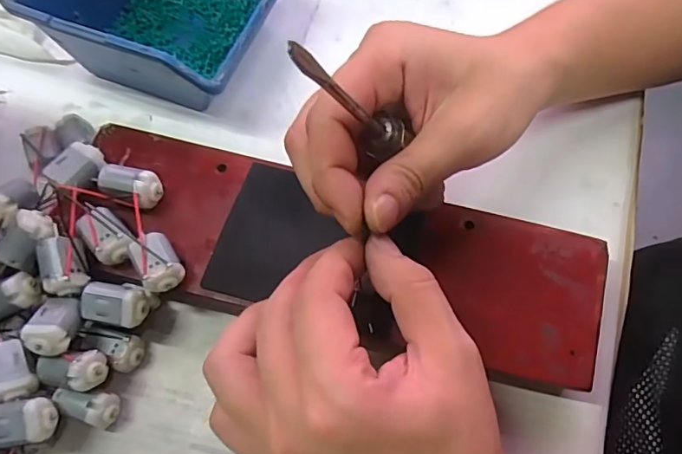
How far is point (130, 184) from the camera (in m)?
0.261
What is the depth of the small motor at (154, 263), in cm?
25.6
